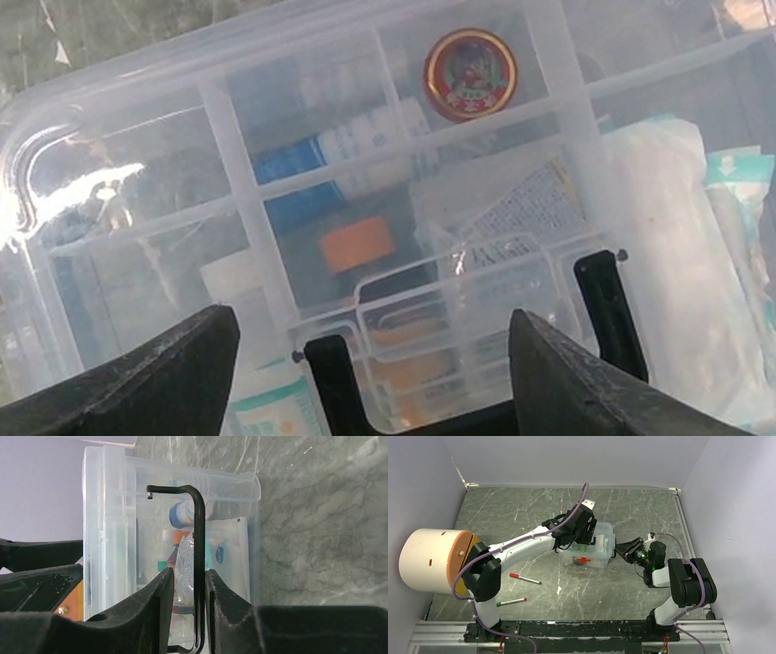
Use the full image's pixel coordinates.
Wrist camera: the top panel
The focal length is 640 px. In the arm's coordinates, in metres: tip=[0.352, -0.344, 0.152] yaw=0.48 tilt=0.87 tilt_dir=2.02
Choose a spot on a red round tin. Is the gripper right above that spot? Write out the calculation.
Red round tin: at (471, 76)
Spot straight below the gripper: (400, 322)
Error right in the picture ≈ 0.019 m
Error up in the picture ≈ 0.065 m
Picture right, in the arm's axes = (cos(yaw), sin(yaw)) = (cos(0.48), sin(0.48)) = (0.887, 0.462)
Picture up, in the arm's axes = (-sin(yaw), cos(yaw)) = (-0.462, 0.887)
Move = error right · picture right + error up · picture up = 0.019 · (0.887, 0.462) + 0.065 · (-0.462, 0.887) = (-0.013, 0.066) m
New position = tip + move = (0.352, -0.344) + (-0.013, 0.066) = (0.339, -0.278) m
Length of the move = √((-0.013)² + 0.066²) = 0.067 m
Lined up (within 0.02 m)? 0.067 ≥ 0.02, so no
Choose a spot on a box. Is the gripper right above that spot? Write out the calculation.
Box: at (121, 177)
Spot straight below the gripper: (400, 322)
Error right in the picture ≈ -0.069 m
Error up in the picture ≈ 0.037 m
Picture right, in the arm's axes = (cos(yaw), sin(yaw)) = (cos(0.48), sin(0.48)) = (0.887, 0.462)
Picture up, in the arm's axes = (-sin(yaw), cos(yaw)) = (-0.462, 0.887)
Move = error right · picture right + error up · picture up = -0.069 · (0.887, 0.462) + 0.037 · (-0.462, 0.887) = (-0.078, 0.001) m
New position = tip + move = (0.352, -0.344) + (-0.078, 0.001) = (0.274, -0.343) m
Length of the move = √((-0.078)² + 0.001²) = 0.078 m
Lined up (within 0.02 m)? 0.078 ≥ 0.02, so no
